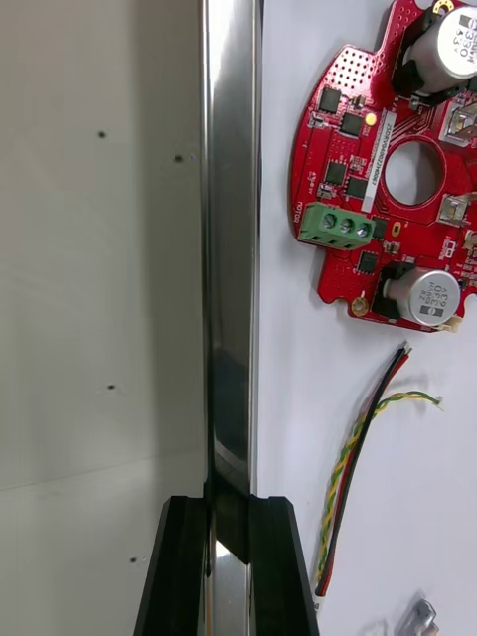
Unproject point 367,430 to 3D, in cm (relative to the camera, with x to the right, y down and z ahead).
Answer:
(5.3, 4.3, 15.0)

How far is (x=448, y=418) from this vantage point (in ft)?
0.523

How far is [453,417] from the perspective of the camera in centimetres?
16.0

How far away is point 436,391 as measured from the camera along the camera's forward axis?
0.155m

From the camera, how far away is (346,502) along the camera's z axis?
15.5 cm

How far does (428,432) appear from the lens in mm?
158

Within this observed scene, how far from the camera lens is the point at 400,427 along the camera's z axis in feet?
0.504

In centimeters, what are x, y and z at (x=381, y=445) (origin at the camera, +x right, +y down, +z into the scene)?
(5.9, 5.0, 15.3)

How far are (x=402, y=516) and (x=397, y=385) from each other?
0.061m

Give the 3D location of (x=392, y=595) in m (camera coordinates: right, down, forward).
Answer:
(0.073, 0.125, 0.174)

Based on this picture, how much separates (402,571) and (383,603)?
0.017 meters

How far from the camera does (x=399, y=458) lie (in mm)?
157

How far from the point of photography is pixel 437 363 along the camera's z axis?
152 millimetres

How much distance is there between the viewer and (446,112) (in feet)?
0.417
